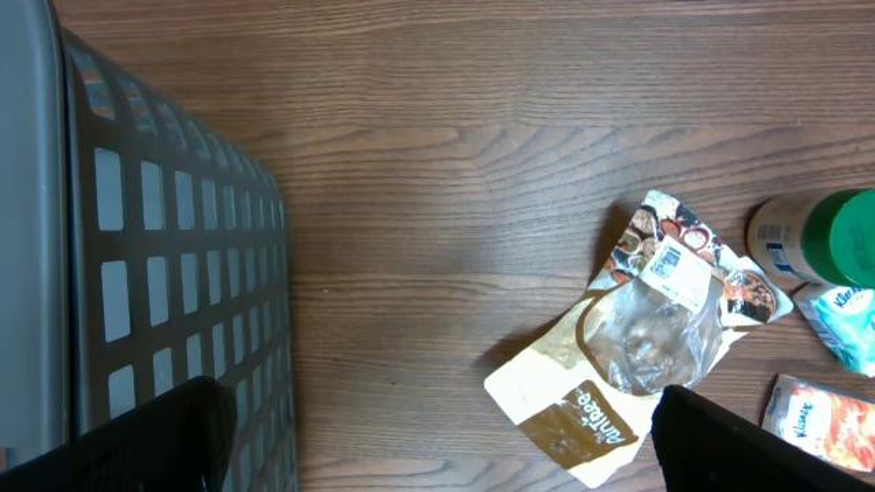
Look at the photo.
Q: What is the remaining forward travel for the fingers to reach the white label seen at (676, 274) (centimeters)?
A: 20.9 centimeters
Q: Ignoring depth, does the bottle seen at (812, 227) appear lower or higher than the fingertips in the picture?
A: higher
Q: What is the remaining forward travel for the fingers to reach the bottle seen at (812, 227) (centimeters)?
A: 19.8 centimeters
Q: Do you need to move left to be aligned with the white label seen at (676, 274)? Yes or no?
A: no
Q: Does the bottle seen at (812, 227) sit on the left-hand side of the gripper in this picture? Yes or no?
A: no
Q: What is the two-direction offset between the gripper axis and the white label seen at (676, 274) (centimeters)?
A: 17.2 centimeters to the right / 8.6 centimeters down
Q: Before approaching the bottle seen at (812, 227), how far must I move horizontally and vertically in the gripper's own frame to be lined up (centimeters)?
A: 24.9 centimeters to the right / 4.4 centimeters down
